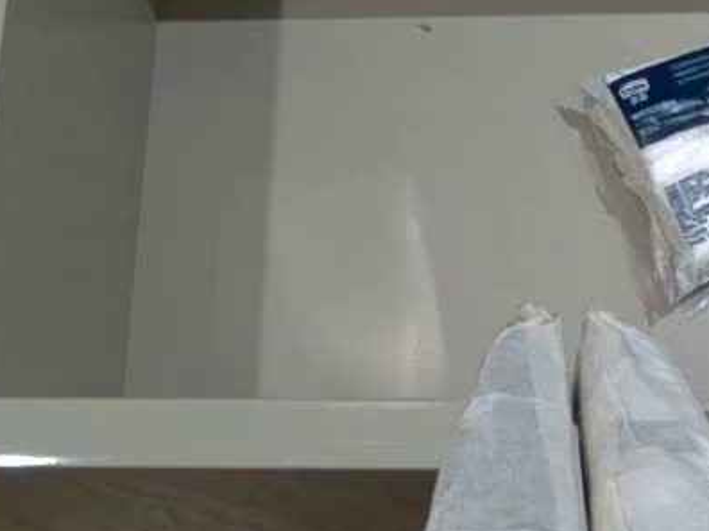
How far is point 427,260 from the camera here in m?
0.546

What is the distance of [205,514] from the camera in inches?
14.69

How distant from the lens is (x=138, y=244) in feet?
1.866

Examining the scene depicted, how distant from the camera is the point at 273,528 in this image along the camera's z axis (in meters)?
0.403

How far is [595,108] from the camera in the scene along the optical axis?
0.545m

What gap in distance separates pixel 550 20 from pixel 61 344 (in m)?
0.285

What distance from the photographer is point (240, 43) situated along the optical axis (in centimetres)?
60.6

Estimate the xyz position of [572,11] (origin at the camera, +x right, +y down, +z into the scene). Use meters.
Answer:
(0.109, -0.123, 0.586)

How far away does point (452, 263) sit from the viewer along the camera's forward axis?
543mm

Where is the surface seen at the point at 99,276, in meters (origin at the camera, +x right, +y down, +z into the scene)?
(-0.106, 0.006, 0.515)

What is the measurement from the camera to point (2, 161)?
0.423 meters

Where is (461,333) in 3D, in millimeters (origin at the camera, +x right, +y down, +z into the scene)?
(50, 32, 528)

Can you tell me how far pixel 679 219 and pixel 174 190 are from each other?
0.238 metres

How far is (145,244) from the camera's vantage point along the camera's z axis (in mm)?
569
